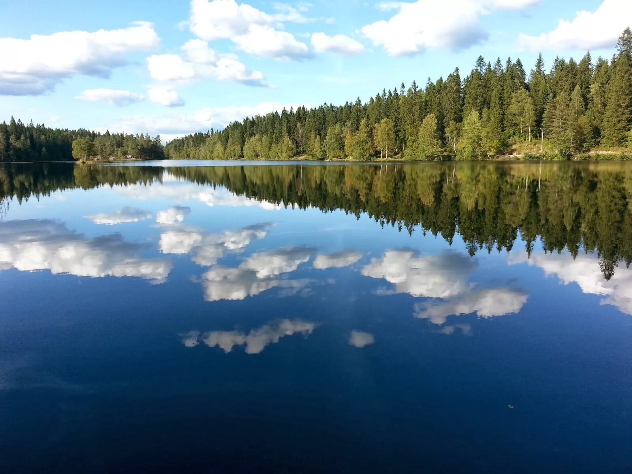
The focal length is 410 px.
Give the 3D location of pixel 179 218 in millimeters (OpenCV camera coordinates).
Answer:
(-8954, -1202, 26719)

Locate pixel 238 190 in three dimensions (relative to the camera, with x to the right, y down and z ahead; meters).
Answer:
(-8.40, -4.98, 44.19)

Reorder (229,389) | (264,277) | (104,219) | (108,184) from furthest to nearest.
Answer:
(108,184) → (104,219) → (264,277) → (229,389)

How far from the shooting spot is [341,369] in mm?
7945

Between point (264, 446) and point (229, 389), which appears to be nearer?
point (264, 446)

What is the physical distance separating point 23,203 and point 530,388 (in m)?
41.1

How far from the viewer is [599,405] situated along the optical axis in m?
6.87

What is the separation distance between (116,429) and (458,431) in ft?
17.3

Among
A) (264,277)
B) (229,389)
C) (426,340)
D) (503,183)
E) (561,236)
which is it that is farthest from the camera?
(503,183)

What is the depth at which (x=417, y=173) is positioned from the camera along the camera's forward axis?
5994cm

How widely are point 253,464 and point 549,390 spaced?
5.31 metres

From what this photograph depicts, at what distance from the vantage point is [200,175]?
250 ft

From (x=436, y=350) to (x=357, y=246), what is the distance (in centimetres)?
972

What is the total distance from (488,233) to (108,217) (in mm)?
23621

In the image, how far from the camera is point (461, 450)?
19.2 feet

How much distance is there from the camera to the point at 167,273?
1440 centimetres

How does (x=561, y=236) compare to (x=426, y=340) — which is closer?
(x=426, y=340)

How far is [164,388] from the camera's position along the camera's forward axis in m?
7.38

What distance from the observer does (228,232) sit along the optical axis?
21.8 meters

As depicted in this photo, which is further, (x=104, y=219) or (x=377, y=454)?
(x=104, y=219)

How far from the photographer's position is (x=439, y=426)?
631 cm

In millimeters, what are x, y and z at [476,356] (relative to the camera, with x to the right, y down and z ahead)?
(3299, 2463, 8391)

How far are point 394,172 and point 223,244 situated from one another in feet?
166
